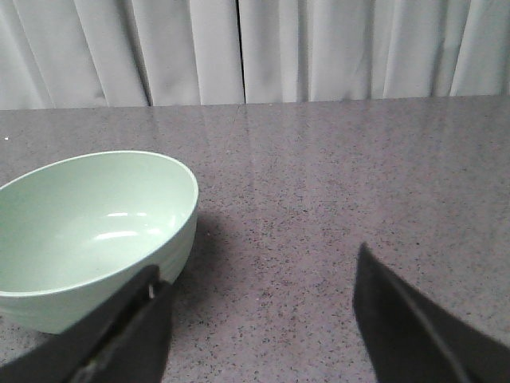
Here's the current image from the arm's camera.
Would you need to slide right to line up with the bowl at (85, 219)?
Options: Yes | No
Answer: No
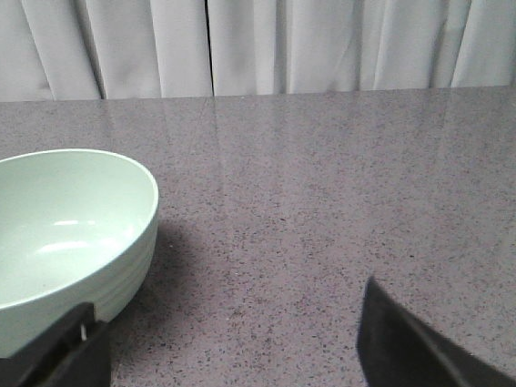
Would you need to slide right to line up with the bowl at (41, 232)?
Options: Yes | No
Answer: No
